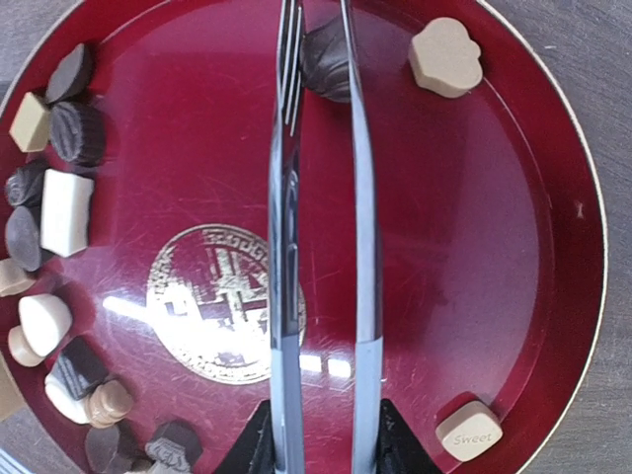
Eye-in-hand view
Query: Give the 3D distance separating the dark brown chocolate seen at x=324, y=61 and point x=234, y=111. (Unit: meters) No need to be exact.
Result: ~0.04m
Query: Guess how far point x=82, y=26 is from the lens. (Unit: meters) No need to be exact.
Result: ~0.10m
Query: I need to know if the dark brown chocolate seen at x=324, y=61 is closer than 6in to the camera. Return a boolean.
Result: True
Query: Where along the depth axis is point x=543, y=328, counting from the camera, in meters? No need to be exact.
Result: ~0.12m
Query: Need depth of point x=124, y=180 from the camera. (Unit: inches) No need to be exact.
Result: ~5in
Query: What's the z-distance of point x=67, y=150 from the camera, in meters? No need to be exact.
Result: ~0.11m
